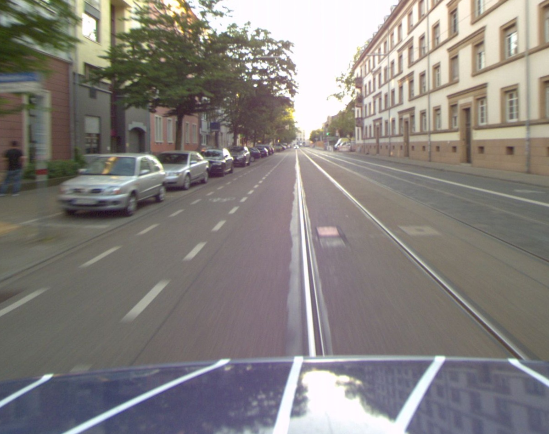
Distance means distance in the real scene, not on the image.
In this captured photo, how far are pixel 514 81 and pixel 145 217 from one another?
59.4ft

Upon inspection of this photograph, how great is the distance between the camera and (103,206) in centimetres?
943

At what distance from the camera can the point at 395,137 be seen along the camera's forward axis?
4361 centimetres

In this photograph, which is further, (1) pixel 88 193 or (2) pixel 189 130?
(2) pixel 189 130

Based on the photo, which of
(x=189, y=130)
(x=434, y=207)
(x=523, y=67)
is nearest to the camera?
(x=434, y=207)

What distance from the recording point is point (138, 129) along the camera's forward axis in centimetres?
2862

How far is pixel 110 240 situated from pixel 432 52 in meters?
29.7

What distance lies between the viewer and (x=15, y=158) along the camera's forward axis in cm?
1308

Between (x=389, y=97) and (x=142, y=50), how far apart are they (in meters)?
32.4

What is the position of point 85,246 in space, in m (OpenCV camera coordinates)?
(-3.36, 0.47, 7.91)

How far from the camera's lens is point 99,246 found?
7.98 meters

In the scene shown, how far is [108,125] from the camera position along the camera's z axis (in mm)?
23453

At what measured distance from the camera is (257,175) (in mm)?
23195

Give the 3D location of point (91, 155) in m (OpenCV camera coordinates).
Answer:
(-9.38, -3.28, 21.91)

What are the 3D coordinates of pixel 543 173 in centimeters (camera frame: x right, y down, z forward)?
(1161, -184, 1725)

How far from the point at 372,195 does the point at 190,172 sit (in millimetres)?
6719

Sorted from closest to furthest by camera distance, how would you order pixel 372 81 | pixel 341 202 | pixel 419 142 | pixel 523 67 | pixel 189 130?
pixel 341 202, pixel 523 67, pixel 419 142, pixel 189 130, pixel 372 81

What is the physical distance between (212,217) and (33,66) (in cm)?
495

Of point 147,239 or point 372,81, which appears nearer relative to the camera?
point 147,239

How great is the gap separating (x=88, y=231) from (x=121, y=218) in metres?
1.51

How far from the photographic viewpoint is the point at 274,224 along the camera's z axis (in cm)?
890

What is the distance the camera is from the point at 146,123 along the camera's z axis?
1146 inches
